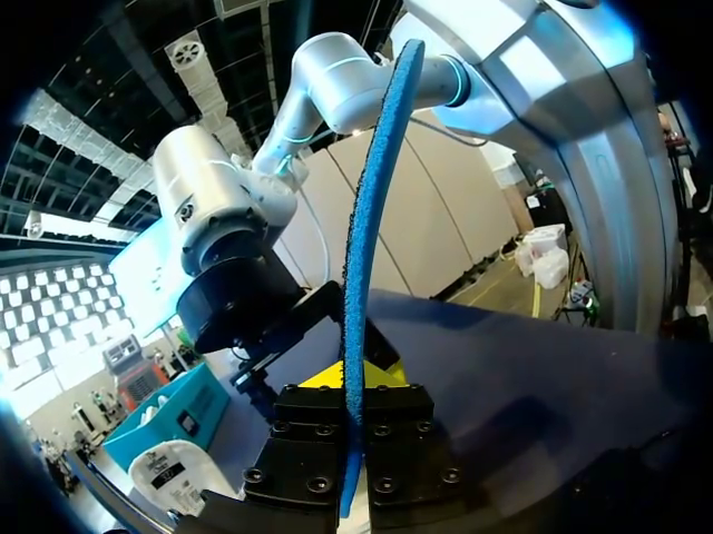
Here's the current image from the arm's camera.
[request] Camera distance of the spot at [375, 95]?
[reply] 26.7 centimetres
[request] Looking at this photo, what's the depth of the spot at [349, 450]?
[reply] 7.3 centimetres
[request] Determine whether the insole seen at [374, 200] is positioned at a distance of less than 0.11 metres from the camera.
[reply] Yep
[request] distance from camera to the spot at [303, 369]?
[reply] 56.2 centimetres
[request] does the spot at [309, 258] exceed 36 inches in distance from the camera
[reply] Yep
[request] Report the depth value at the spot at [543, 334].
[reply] 22.6 centimetres
